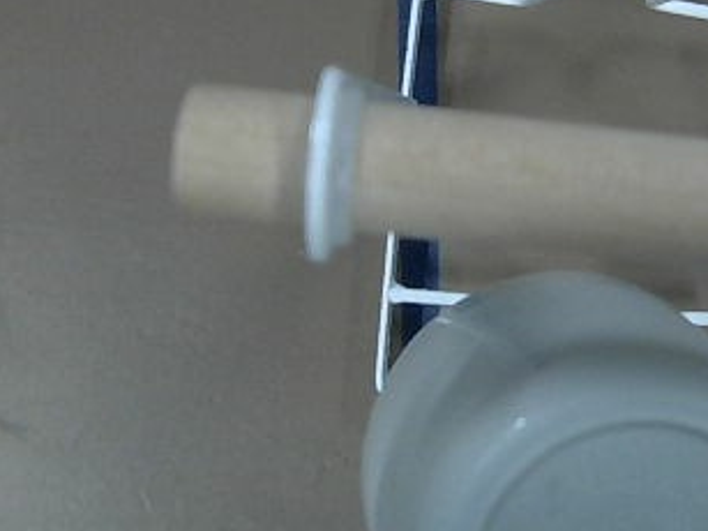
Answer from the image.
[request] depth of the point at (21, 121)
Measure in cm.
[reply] ~28.9 centimeters
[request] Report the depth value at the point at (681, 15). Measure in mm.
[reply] ~265 millimeters
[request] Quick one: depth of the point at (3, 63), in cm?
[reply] ~28.8 centimeters
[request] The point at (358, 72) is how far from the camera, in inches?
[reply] ~10.9 inches
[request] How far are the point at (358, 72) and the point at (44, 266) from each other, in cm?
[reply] ~9.5 centimeters
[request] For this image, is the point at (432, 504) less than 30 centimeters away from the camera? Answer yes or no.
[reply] yes
